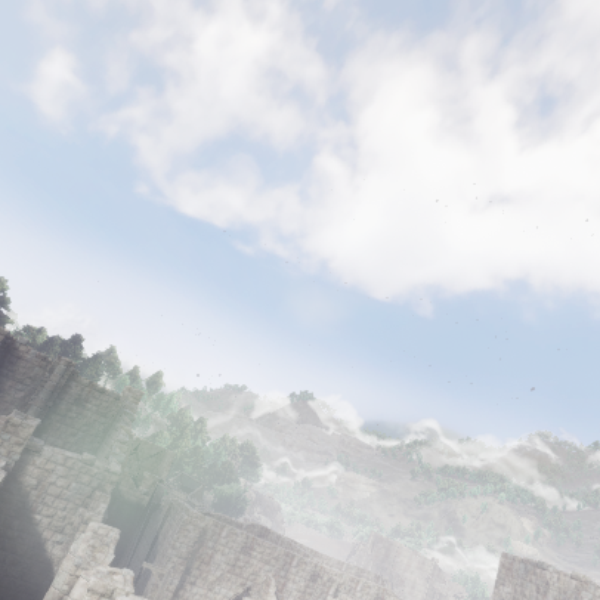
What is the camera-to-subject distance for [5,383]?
1156 inches

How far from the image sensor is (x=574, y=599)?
25.3m

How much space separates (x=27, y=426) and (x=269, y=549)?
1588 centimetres

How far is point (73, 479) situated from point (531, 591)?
89.8 ft

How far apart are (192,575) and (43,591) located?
829 cm

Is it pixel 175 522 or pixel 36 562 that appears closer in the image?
pixel 36 562

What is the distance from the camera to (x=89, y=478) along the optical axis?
22241 mm

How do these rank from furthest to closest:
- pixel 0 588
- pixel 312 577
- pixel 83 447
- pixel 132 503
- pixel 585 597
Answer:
1. pixel 132 503
2. pixel 83 447
3. pixel 312 577
4. pixel 585 597
5. pixel 0 588

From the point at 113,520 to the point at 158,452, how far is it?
8.57 metres

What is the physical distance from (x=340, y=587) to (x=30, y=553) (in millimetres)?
18613

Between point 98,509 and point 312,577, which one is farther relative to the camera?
point 312,577

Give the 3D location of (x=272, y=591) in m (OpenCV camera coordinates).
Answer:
(-1.49, 15.41, 23.43)

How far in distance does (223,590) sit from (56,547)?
10207 mm

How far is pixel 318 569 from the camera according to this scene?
28.6 meters

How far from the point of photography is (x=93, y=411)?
31342 mm

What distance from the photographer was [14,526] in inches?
804

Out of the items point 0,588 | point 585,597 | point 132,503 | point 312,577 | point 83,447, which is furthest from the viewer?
point 132,503

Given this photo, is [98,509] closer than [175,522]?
Yes

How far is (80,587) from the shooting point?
13.0 m

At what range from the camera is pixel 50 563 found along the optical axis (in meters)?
20.7

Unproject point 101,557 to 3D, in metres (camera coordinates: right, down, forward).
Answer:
(-7.91, 10.29, 17.47)

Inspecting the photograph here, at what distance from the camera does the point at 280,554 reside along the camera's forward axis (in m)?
27.9

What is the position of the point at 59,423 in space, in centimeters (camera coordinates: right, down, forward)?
(-1620, 844, 3026)
